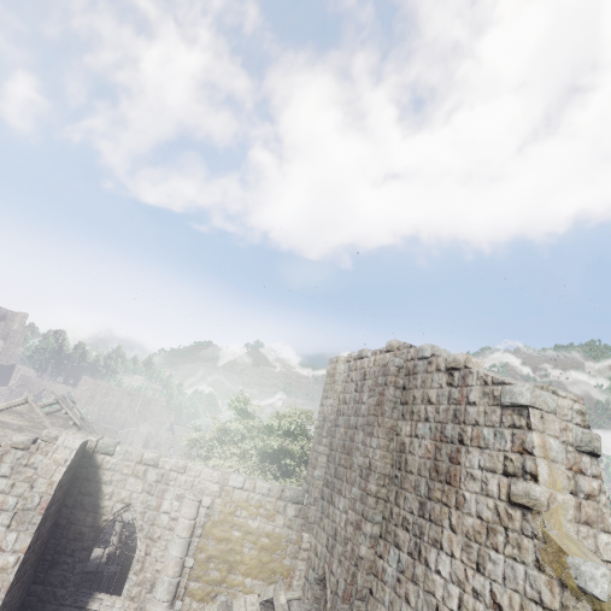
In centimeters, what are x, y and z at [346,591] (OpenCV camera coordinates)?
(113, 810, 1099)

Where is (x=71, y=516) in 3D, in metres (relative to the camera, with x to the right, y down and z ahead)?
(-8.29, 7.55, 13.25)

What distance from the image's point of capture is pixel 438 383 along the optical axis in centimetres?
1113

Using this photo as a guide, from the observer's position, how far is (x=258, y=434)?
24603mm

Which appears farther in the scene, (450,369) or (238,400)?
(238,400)

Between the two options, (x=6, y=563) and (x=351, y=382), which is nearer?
(x=6, y=563)

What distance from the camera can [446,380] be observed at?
10.8 meters

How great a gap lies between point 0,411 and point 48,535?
36.5 feet

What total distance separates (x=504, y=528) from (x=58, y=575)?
14128mm

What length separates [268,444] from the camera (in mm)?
22630

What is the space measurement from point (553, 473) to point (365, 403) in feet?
24.9

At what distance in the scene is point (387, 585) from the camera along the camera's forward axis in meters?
10.3

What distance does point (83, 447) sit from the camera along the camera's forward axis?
13.3m

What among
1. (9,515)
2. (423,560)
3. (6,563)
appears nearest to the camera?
(423,560)

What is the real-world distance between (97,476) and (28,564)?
3.11 metres

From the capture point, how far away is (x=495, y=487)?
8.27 meters

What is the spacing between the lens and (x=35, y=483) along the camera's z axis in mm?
11095

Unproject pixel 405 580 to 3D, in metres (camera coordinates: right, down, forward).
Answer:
(2.46, 6.88, 9.79)

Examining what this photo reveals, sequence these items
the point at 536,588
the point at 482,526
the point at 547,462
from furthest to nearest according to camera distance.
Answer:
the point at 482,526 > the point at 547,462 > the point at 536,588

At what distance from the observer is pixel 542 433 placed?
25.8 feet

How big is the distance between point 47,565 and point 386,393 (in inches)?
501

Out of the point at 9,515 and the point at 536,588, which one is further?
the point at 9,515

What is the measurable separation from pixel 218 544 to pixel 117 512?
394 cm
